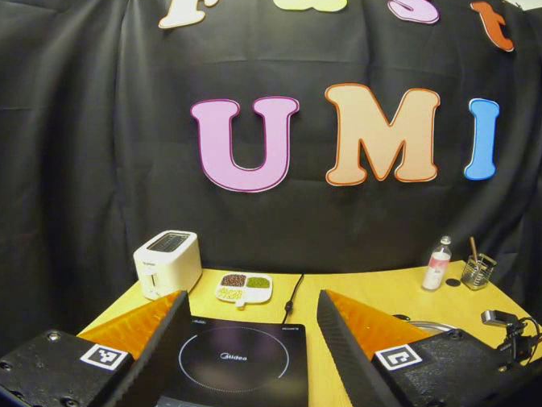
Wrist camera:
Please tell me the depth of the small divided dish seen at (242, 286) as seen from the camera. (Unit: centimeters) approx. 69.7 cm
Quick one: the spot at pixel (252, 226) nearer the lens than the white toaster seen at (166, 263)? nope
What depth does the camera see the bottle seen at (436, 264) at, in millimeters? approx. 576 mm
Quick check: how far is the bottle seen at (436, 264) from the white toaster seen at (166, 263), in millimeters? approx. 696 mm
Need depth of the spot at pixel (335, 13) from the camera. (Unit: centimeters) approx. 53.3 cm
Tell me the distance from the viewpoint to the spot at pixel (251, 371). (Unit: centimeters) approx. 35.0 cm
